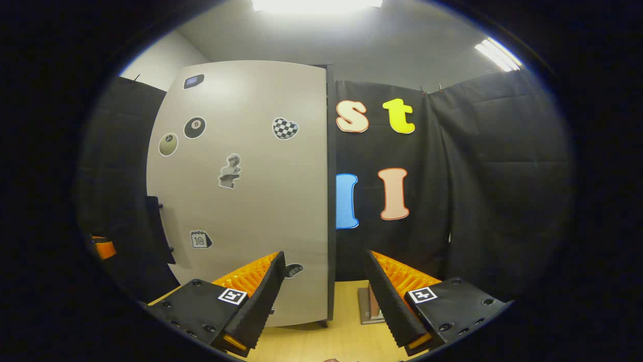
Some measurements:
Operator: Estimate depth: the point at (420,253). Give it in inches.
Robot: 28.5 in.
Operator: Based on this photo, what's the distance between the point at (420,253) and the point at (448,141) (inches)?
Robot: 29.1 in.
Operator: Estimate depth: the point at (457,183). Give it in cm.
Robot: 63.1 cm.
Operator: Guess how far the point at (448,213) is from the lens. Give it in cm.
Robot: 65.0 cm.
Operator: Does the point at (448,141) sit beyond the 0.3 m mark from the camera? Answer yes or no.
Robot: Yes.
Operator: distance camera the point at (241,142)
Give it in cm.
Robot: 25.7 cm.
